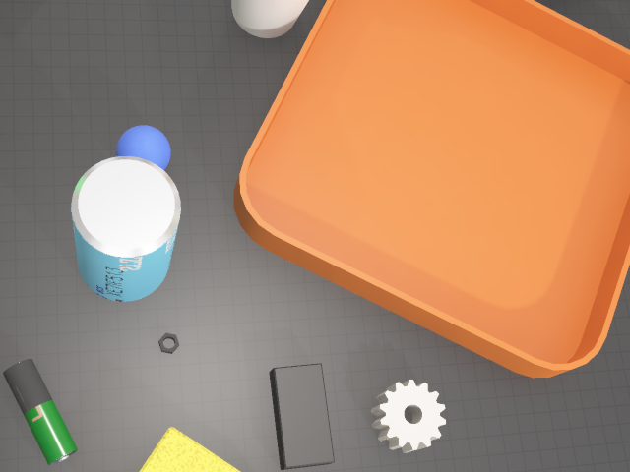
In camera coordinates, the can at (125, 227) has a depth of 55.9 cm.
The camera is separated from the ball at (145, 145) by 66.6 cm.
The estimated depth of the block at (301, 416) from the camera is 64.9 cm.
